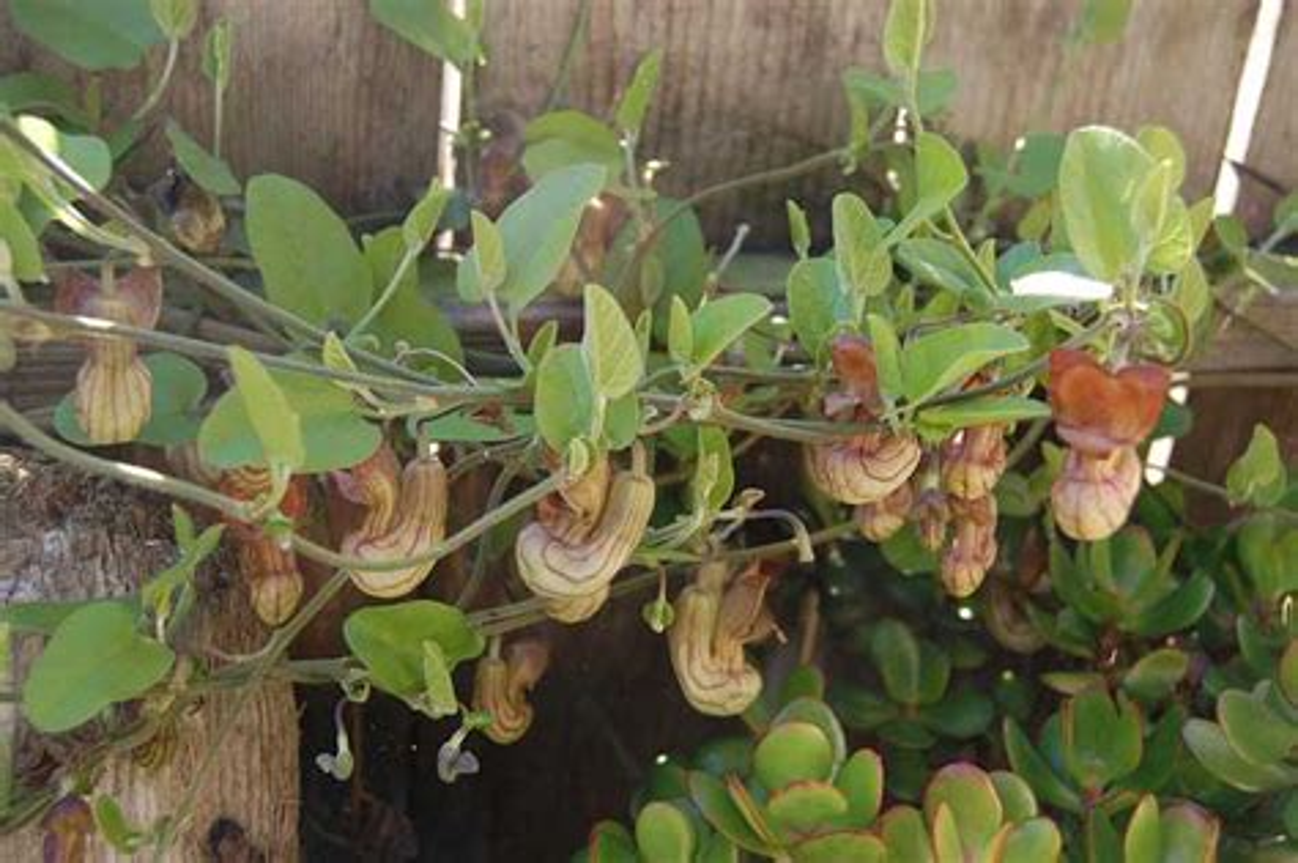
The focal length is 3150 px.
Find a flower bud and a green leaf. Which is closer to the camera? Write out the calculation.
Flower bud: pixel (970, 546), depth ~ 64.8 cm
Green leaf: pixel (316, 426), depth ~ 58.0 cm
Depths: 58.0 < 64.8
Answer: green leaf
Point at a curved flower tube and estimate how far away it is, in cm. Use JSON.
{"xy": [113, 360], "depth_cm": 60.1}
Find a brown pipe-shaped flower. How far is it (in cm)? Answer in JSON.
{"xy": [1102, 439], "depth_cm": 57.9}
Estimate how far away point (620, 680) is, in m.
0.849
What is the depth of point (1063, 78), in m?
0.775
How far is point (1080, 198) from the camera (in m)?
0.574
